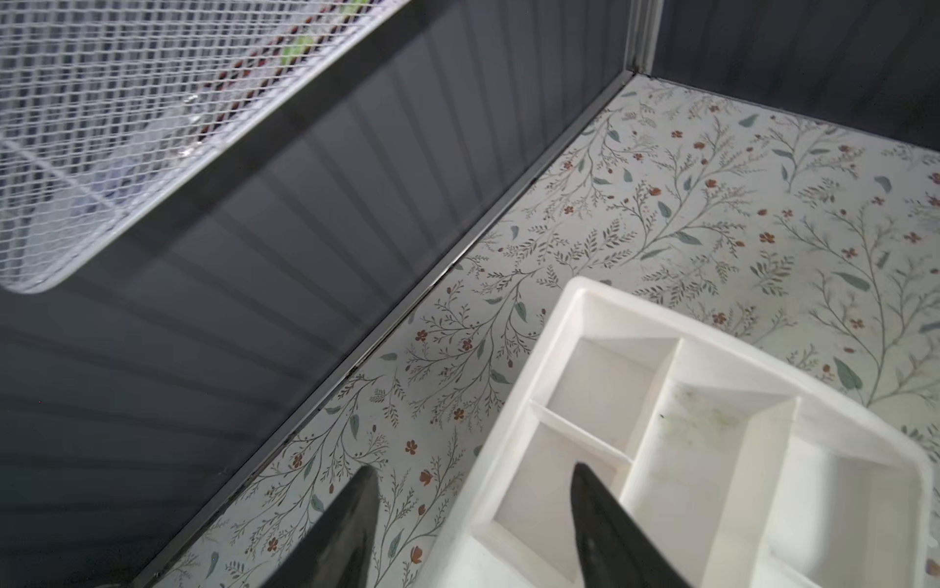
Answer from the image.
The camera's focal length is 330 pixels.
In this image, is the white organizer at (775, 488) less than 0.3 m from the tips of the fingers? Yes
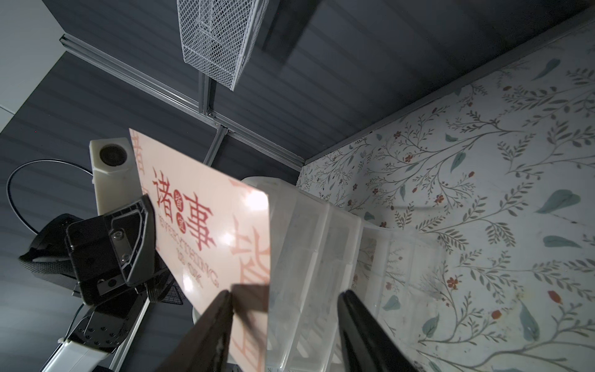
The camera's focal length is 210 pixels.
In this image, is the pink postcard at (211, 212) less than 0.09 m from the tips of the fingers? Yes
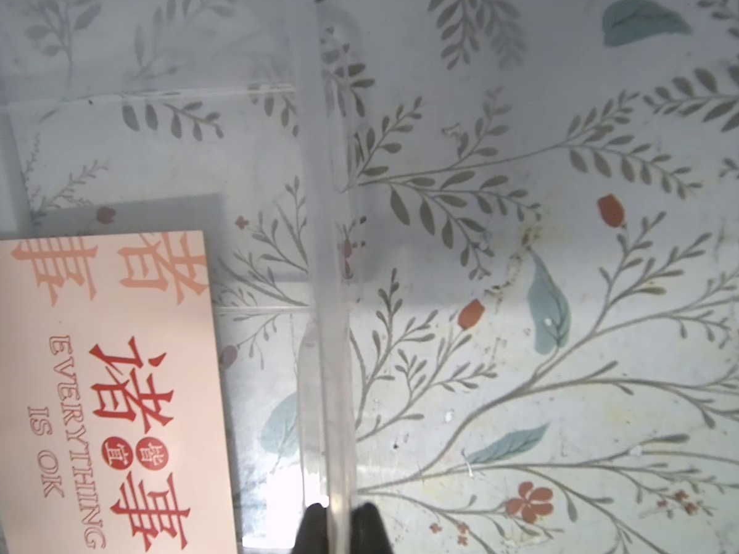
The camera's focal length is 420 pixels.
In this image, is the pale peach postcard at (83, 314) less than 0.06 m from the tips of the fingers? No
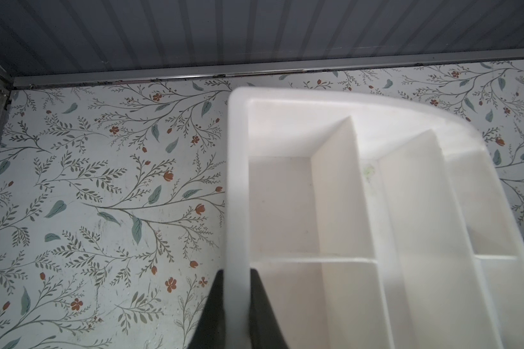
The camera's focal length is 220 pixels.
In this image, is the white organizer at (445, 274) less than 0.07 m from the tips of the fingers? No
